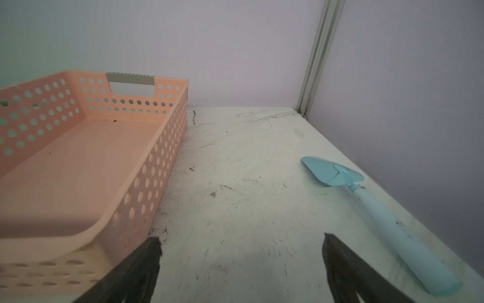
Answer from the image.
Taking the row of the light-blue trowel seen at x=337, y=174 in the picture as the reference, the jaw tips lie below it.
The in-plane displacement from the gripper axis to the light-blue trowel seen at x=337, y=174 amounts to 5.4 inches right and 1.9 inches down.
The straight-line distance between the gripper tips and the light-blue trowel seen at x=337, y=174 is 7.7 inches.
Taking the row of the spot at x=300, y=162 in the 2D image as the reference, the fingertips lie below it.
